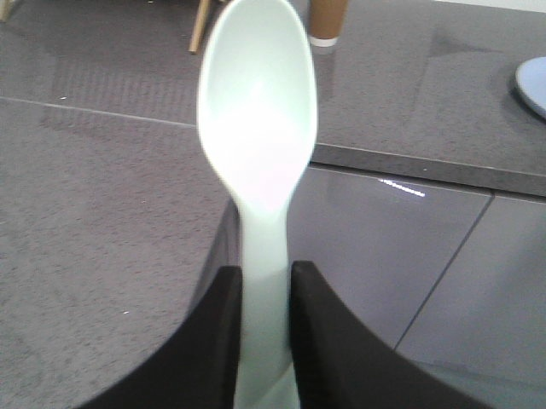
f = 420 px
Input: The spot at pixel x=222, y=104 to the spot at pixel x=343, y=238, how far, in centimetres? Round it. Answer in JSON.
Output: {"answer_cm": 71}
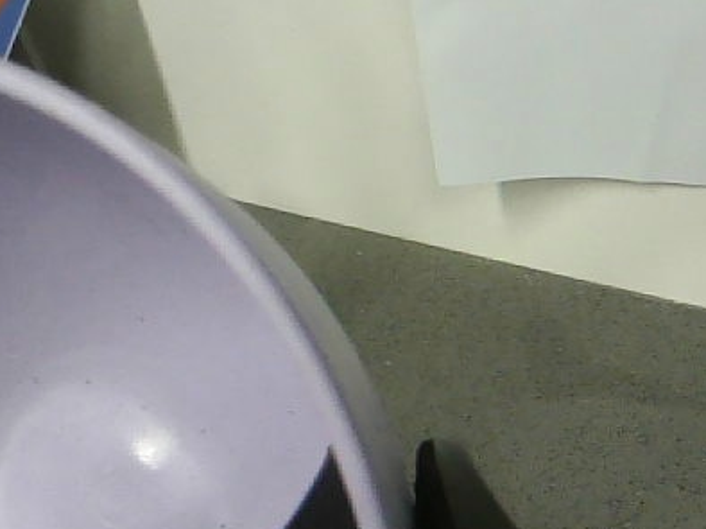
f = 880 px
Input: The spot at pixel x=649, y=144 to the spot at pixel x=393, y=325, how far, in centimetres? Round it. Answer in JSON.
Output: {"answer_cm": 26}
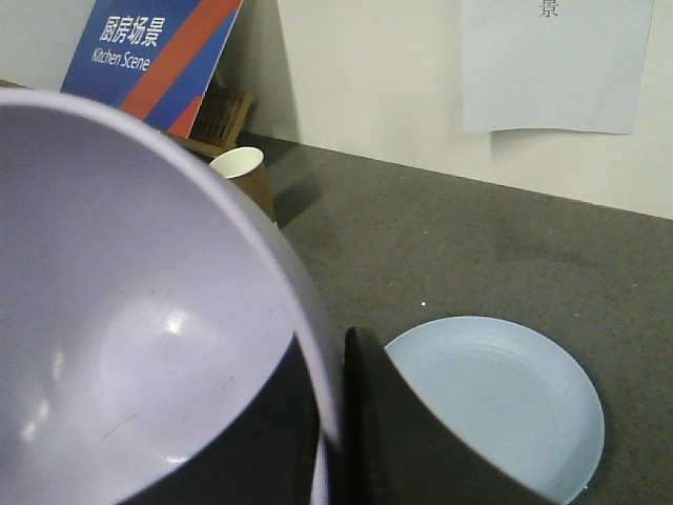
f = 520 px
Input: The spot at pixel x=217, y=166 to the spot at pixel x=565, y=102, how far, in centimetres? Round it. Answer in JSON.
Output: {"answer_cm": 50}
